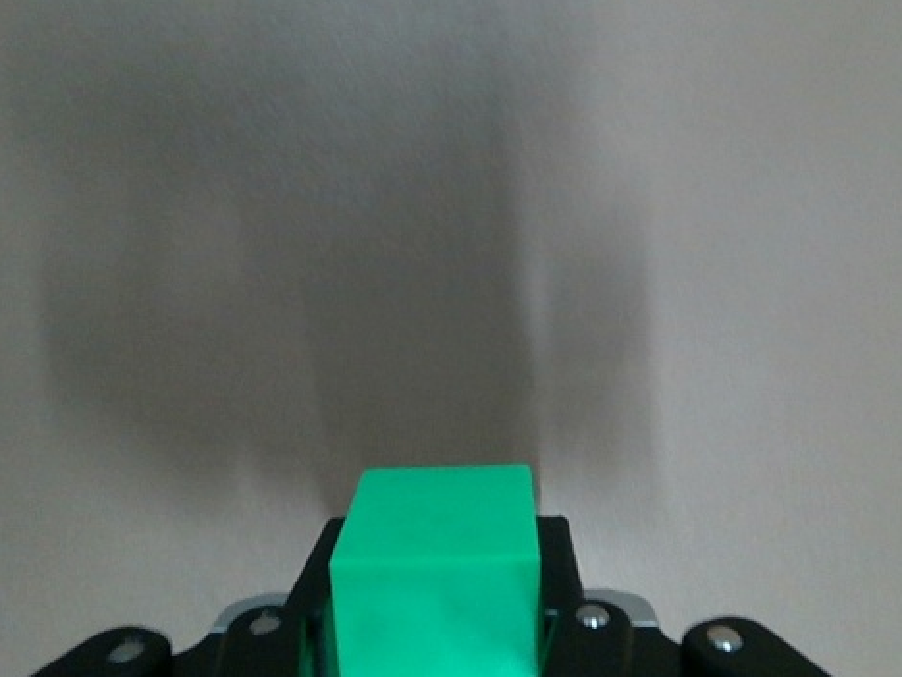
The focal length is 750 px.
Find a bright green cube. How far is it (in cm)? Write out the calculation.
Location: (442, 614)
Opposite edges: (332, 603), (538, 598)
Size in the image = √((538 - 332)² + (603 - 598)²) = 206 px
Real size ≈ 3.2 cm
Distance from the camera = focal length · real size / size in the image = 750 · 3.2 / 206 = 11.7 cm
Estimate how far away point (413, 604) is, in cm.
11.5
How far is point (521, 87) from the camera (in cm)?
17.2
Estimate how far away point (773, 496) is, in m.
0.18
